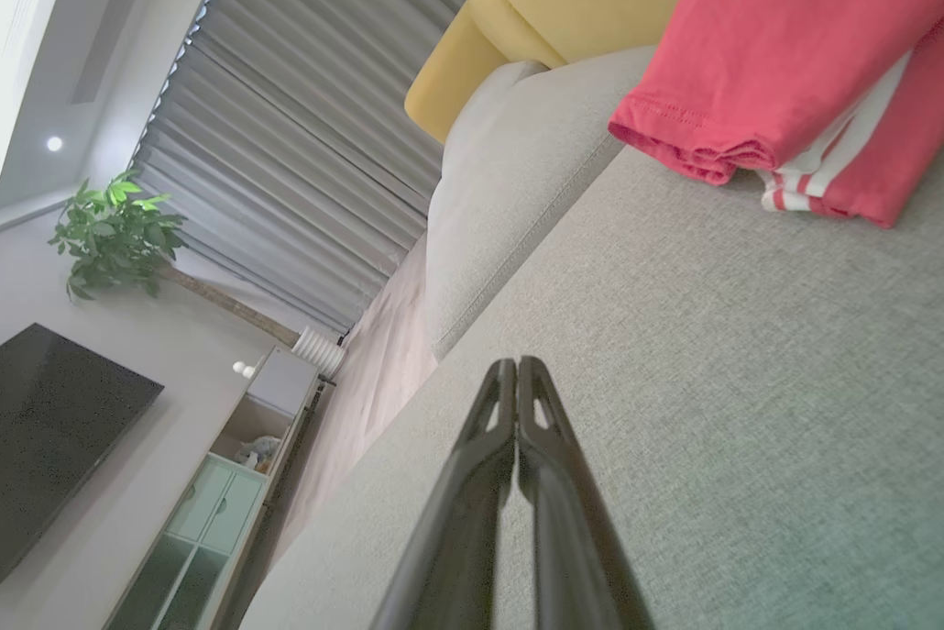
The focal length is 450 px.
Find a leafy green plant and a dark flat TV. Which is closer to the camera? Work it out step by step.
Leafy green plant: at (112, 237), depth ~ 267.9 cm
Dark flat TV: at (16, 447), depth ~ 187.5 cm
Depths: 187.5 < 267.9
Answer: dark flat TV
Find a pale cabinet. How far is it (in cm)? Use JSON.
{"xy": [236, 482], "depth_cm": 217.4}
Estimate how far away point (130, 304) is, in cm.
288.6
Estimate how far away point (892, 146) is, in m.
0.148
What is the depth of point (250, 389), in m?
2.638
